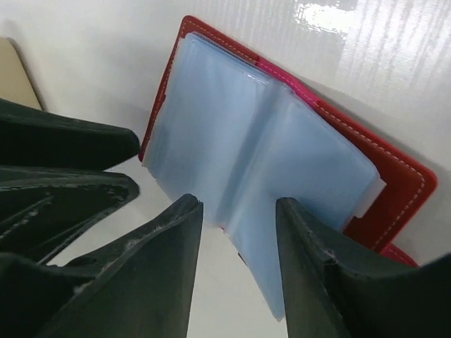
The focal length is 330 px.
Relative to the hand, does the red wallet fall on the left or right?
Right
